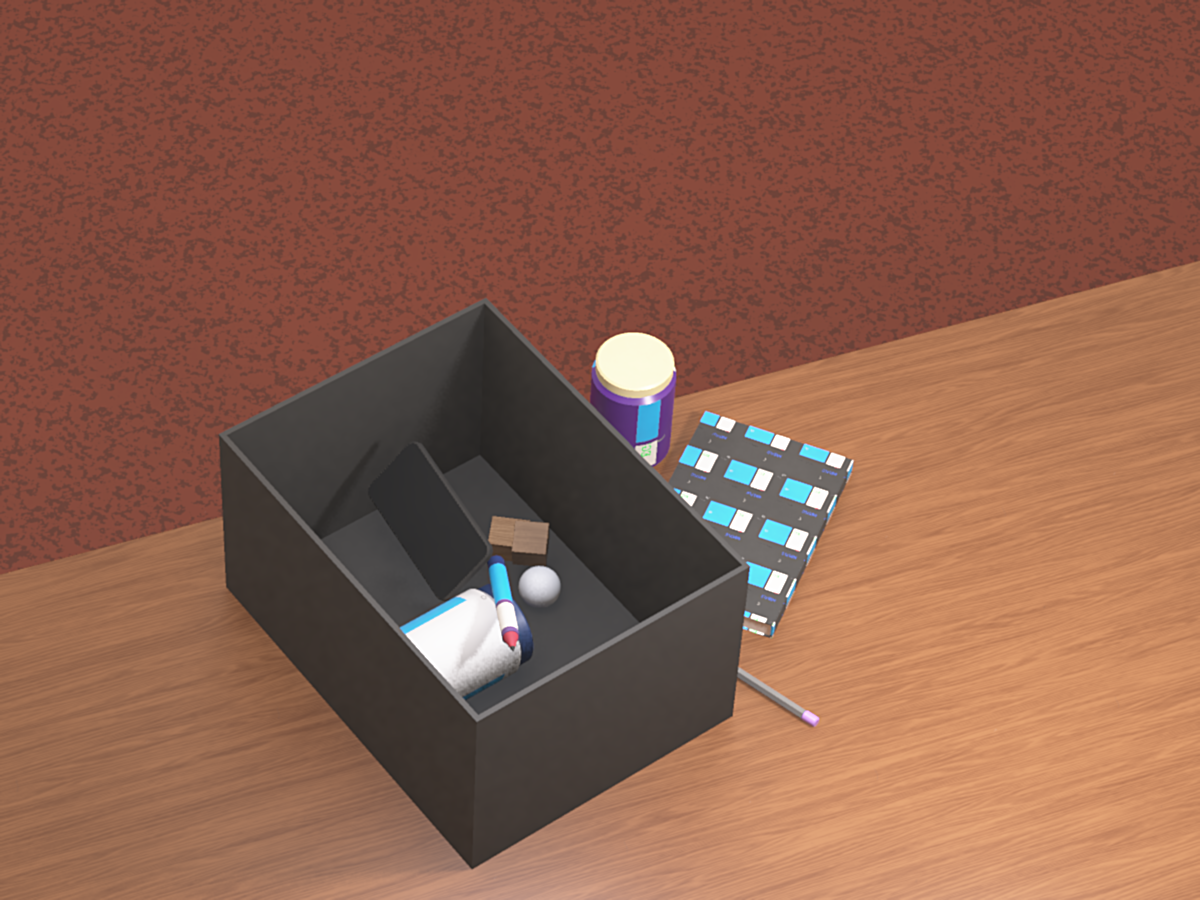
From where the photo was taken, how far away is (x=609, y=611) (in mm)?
3578

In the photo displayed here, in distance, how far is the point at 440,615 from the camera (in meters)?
3.46

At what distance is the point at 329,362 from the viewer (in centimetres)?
461.7

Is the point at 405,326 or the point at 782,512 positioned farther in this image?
the point at 405,326

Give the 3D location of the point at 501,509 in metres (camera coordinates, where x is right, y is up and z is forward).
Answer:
(-0.096, -0.058, 3.656)

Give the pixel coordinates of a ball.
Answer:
(539, 587)

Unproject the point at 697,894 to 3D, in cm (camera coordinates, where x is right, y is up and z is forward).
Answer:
(8.7, -39.9, 337.2)

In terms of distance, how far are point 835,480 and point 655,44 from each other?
4.822 feet

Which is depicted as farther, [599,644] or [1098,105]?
[1098,105]

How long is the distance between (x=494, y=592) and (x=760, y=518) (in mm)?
318

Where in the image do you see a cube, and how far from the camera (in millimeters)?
[530, 543], 3544 millimeters

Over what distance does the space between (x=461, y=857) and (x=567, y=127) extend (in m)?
1.72

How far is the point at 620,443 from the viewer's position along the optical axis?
3.43 m

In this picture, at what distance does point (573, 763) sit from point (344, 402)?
1.345 ft

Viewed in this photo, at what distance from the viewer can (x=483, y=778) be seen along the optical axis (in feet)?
10.77

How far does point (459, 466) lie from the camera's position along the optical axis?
12.106 ft

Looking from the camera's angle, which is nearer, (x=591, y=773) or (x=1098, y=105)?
(x=591, y=773)

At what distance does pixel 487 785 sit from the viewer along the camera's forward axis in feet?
10.82

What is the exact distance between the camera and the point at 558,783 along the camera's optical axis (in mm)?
3376
